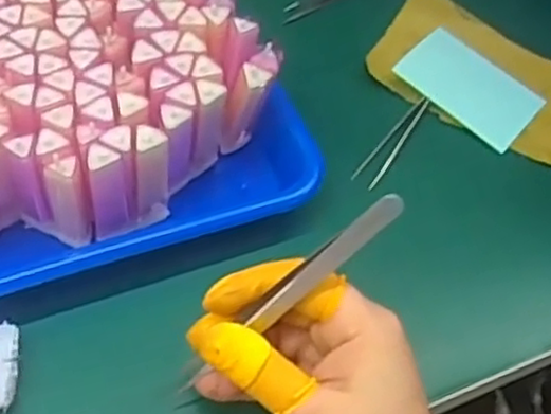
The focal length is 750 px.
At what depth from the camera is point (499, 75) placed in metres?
0.477

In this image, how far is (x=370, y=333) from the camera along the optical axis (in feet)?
0.980

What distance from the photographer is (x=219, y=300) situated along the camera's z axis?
1.008 feet

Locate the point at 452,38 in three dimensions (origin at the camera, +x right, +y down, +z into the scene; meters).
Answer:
(0.113, -0.108, 0.486)

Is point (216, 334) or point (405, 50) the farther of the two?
point (405, 50)

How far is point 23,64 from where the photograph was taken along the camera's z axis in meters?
0.366

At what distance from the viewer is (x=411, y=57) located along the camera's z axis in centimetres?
47.5

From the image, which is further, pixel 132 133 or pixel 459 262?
pixel 459 262

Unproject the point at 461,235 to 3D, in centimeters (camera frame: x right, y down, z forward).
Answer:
(10.0, 1.5, 41.3)

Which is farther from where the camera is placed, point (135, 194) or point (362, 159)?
point (362, 159)

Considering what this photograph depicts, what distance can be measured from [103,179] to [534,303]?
0.755ft

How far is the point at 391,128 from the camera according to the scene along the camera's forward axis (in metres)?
0.449

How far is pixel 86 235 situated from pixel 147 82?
83mm

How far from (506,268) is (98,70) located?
23.7 cm

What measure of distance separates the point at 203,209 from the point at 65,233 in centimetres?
7.2

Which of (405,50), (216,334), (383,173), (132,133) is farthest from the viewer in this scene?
(405,50)

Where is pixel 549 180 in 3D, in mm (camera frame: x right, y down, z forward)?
(158, -16, 444)

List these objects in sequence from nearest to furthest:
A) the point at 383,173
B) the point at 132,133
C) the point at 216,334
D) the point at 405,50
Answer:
the point at 216,334
the point at 132,133
the point at 383,173
the point at 405,50

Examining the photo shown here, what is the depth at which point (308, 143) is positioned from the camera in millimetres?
407

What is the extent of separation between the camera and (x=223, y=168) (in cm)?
42.1

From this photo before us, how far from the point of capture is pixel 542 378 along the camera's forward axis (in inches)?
33.94

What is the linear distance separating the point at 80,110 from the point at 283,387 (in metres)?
0.160

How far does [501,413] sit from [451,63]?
0.458 metres
